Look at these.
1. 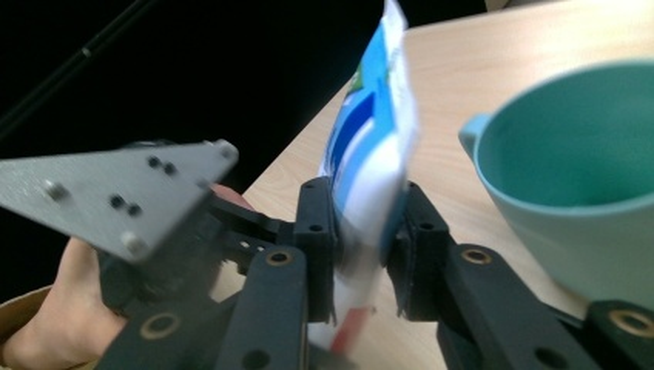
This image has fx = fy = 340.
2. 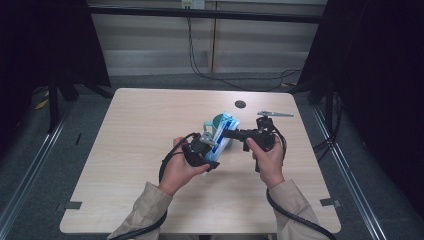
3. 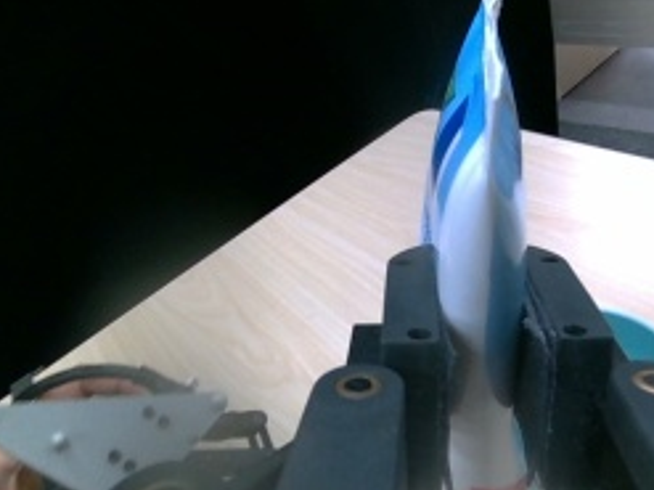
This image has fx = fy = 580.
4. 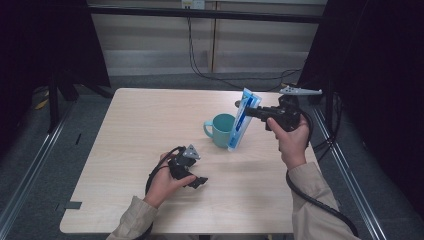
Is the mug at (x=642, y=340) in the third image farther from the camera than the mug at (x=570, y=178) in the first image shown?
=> yes
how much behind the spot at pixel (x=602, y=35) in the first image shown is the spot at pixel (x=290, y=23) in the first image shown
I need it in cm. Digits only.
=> 91.7
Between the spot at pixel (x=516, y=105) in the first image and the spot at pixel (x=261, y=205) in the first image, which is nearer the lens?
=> spot at pixel (x=516, y=105) in the first image
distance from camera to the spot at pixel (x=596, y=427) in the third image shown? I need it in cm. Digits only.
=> 7.4
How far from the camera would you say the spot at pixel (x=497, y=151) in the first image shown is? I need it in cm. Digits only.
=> 18.0
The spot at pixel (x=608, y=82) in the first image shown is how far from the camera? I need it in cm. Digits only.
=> 15.6
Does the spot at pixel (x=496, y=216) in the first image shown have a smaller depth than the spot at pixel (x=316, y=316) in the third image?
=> yes
